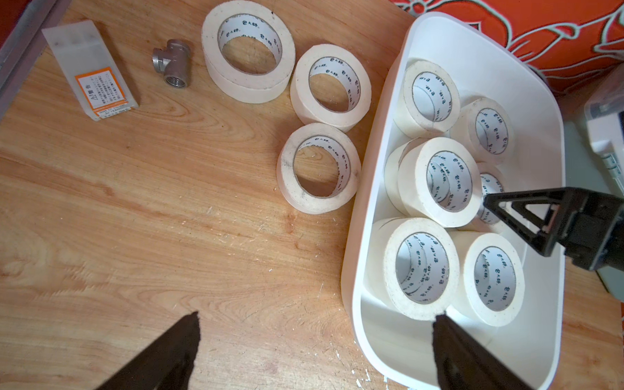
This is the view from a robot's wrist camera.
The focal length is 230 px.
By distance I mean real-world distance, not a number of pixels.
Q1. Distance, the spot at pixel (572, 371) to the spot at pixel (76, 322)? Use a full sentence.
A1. A string stretched from the spot at pixel (572, 371) to the spot at pixel (76, 322) would measure 78.7cm.

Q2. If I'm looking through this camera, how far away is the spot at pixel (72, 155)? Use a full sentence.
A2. The z-distance from the camera to the spot at pixel (72, 155) is 25.6cm.

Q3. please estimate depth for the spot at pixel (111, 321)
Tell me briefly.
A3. The depth of the spot at pixel (111, 321) is 24.7cm.

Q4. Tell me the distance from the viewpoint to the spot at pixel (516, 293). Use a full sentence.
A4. Along the camera's viewing axis, the spot at pixel (516, 293) is 32.6cm out.

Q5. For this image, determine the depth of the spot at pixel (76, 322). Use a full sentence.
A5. The distance from the camera to the spot at pixel (76, 322) comes out to 23.9cm.

